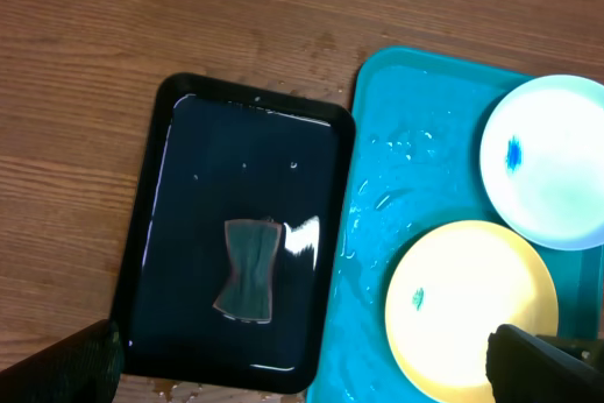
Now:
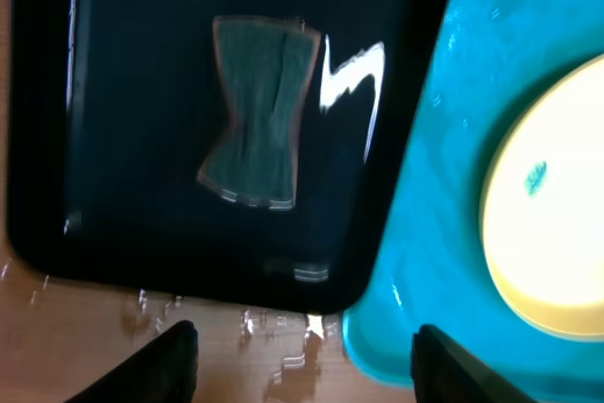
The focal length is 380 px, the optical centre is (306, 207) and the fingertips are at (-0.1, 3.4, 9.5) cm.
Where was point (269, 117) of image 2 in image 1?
[255, 270]
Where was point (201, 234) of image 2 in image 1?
[214, 343]
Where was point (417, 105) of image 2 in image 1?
[333, 259]
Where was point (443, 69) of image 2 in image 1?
[353, 237]
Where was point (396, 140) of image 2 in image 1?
[325, 278]
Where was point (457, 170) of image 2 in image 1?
[370, 295]
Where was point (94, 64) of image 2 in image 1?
[158, 248]
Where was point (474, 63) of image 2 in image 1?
[370, 233]
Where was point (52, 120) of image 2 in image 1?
[132, 279]
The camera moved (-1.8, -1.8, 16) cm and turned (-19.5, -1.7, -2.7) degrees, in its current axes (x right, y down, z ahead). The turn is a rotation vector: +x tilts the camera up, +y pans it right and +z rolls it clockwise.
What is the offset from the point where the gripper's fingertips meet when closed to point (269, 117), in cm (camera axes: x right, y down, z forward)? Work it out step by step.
In image 1: (255, 270)
Lens distortion: small, but the point shifts too little to triangulate reliably
Estimated depth: about 21.1 cm
Right of the camera = (x - centre x) * depth / focal length = (269 - 306) * 21.1 / 380 = -2.1 cm
Down from the camera = (y - centre y) * depth / focal length = (117 - 207) * 21.1 / 380 = -5.0 cm
From the fingertips = (right, down, depth) - fingertips = (-2.1, -5.0, 21.1) - (-0.1, 3.4, 9.5) = (-2.0, -8.4, 11.6) cm
Between the fingers? no
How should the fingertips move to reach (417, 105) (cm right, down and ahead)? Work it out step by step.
In image 1: (333, 259)
Lens distortion: small
Without the rotation = (333, 259) rotated by (19.5, 1.7, 2.7) degrees = (345, 130)
Parallax in x = 345 - 417 = -72 px
Pixels from centre = 345 - 306 = 39 px
Depth = (focal length * move right - pixels from centre * move ahead) / parallax = (380 * (-1.8) - 39 * 16) / (-72) = (-684 - 624) / (-72) = -1308 / (-72) = 18.2 cm
Right of the camera = (x - centre x) * depth / focal length = (417 - 306) * 18.2 / 380 = 5.3 cm
Down from the camera = (y - centre y) * depth / focal length = (105 - 207) * 18.2 / 380 = -4.9 cm
From the fingertips = (right, down, depth) - fingertips = (5.3, -4.9, 18.2) - (-0.1, 3.4, 9.5) = (5.4, -8.3, 8.7) cm
Between the fingers? no
